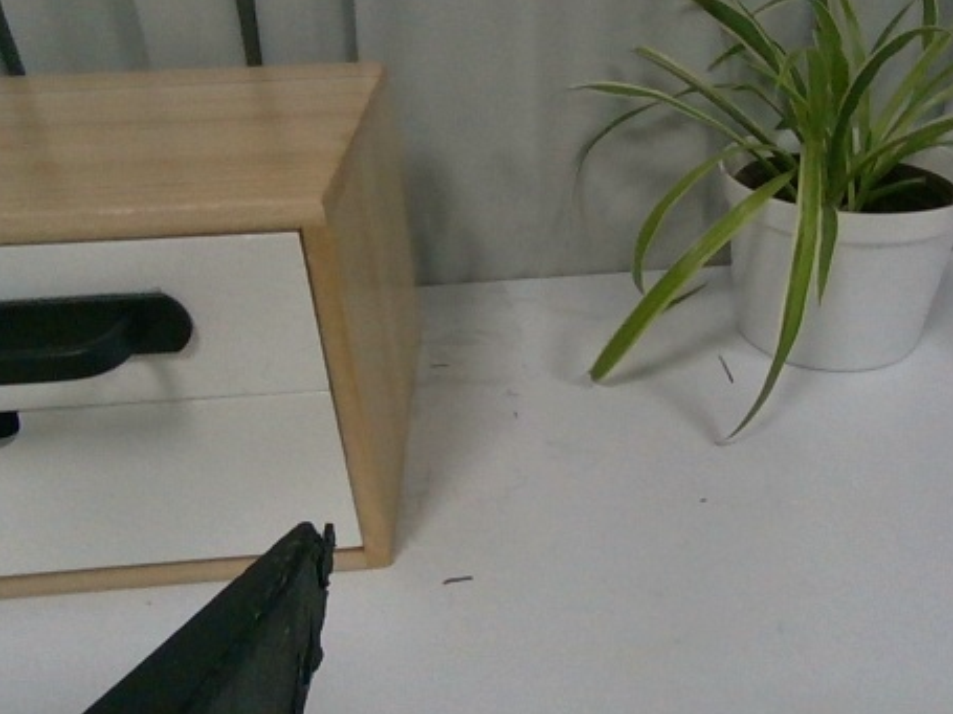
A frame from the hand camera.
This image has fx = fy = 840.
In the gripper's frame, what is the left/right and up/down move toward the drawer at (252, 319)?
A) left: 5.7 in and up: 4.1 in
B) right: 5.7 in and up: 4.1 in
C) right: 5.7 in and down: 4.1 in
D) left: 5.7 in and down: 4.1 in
D

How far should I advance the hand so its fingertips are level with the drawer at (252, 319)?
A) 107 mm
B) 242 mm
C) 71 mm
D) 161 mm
B

